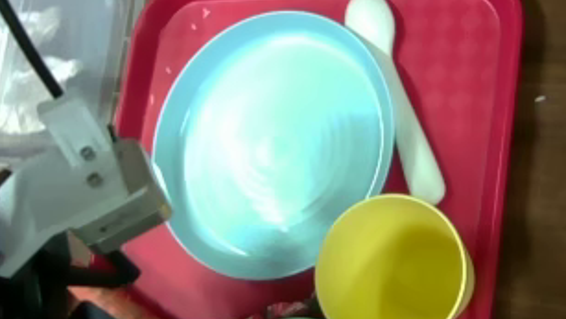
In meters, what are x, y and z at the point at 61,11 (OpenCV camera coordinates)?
(-0.162, -0.109, 0.475)

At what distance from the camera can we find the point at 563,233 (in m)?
0.323

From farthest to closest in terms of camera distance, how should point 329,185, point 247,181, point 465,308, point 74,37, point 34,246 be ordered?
point 74,37 > point 247,181 > point 329,185 > point 465,308 > point 34,246

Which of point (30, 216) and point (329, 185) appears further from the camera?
point (329, 185)

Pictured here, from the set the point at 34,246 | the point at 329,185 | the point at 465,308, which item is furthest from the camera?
the point at 329,185

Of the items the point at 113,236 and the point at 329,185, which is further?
the point at 329,185

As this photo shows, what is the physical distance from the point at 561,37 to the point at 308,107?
0.168 m

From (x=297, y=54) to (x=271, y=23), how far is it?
0.028 metres

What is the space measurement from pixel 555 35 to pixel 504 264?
14.2cm

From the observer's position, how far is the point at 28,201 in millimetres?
277

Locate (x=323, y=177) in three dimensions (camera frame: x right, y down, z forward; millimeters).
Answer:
(28, 13, 398)

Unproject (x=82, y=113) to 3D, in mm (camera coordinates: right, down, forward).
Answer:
(-86, -19, 274)

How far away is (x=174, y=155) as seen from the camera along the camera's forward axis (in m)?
0.456

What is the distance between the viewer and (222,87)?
17.83 inches

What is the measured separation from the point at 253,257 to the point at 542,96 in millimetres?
213

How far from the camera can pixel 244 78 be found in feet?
1.462

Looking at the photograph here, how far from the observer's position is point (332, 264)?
30.8 centimetres

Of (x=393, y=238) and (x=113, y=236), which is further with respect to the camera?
(x=393, y=238)

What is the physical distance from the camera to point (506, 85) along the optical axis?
340mm

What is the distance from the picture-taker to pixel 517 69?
0.339m

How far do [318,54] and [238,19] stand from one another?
8.1 centimetres

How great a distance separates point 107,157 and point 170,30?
0.246 m

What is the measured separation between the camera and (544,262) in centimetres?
32.4
